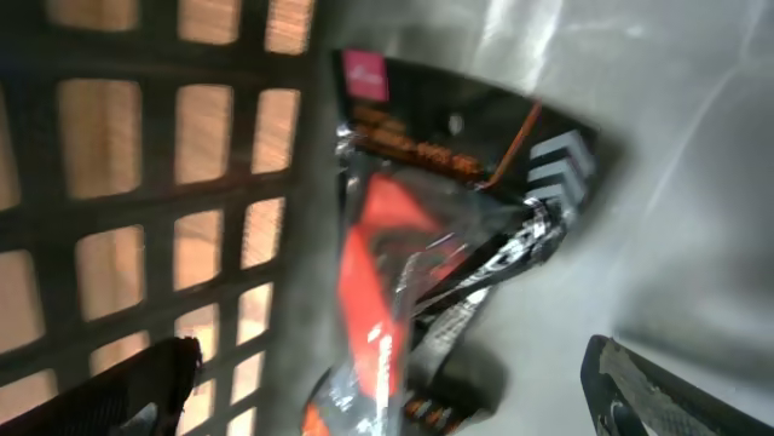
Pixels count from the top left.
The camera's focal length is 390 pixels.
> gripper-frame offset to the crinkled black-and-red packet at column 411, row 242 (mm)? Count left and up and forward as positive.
(-8, 16, 29)
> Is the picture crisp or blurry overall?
Rather blurry overall
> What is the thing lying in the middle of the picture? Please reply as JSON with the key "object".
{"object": "crinkled plastic packet"}
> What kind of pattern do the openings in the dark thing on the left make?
A grid of rounded rectangles
